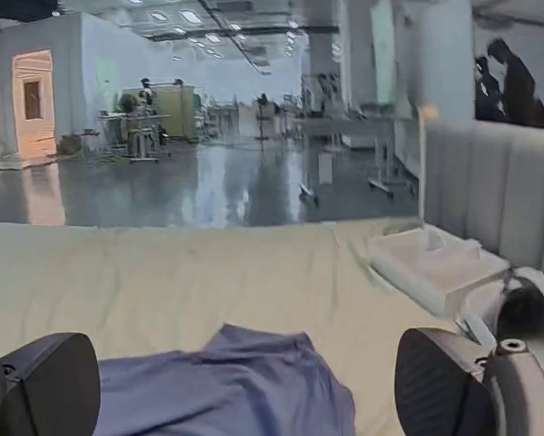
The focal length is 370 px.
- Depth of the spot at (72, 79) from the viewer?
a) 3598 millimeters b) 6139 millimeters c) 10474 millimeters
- b) 6139 millimeters
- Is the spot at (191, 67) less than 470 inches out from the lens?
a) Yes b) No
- a) Yes
